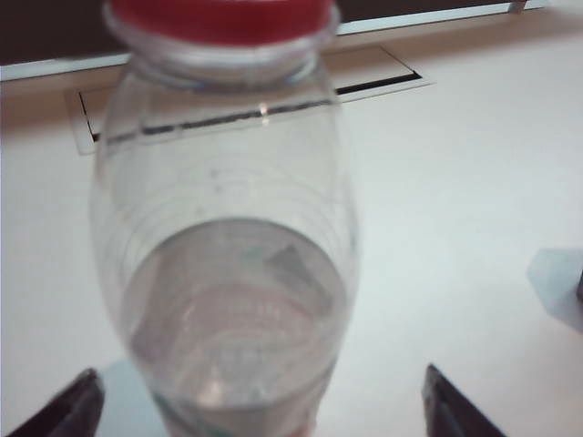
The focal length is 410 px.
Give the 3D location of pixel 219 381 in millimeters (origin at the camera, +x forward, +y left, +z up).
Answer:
(234, 45, -92)

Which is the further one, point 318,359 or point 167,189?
point 167,189

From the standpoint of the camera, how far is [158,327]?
0.255 m

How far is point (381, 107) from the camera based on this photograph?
45.5 cm

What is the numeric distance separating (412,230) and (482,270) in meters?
0.058

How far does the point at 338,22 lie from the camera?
1.853 ft

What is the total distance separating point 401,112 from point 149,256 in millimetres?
304

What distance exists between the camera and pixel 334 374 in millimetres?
242

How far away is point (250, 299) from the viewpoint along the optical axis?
0.897 ft

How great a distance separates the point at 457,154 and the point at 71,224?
0.344 meters

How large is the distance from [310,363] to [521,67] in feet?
1.677

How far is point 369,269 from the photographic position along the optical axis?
0.298 m

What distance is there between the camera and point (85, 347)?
0.243m

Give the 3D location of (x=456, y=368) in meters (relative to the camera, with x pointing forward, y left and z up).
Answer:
(0.250, -0.095, -0.089)

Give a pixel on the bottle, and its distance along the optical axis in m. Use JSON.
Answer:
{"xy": [228, 255], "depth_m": 0.297}

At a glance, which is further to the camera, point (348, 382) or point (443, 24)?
point (443, 24)

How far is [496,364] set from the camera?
254mm

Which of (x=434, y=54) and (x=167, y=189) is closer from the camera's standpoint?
(x=167, y=189)
